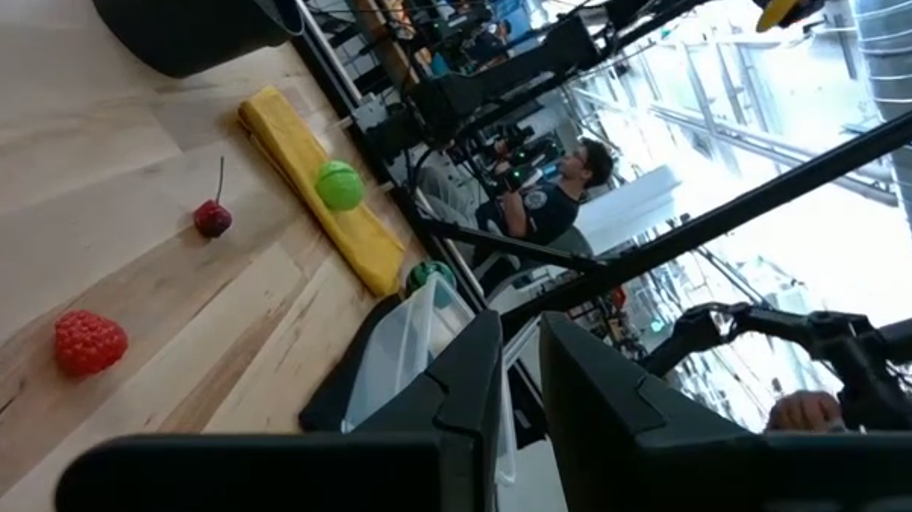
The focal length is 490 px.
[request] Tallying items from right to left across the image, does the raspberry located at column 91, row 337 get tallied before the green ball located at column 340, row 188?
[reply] no
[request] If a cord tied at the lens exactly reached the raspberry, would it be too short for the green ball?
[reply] yes
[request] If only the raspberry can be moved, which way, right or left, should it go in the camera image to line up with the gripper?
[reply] right
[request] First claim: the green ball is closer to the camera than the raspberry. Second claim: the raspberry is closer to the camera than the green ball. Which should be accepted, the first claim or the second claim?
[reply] the second claim
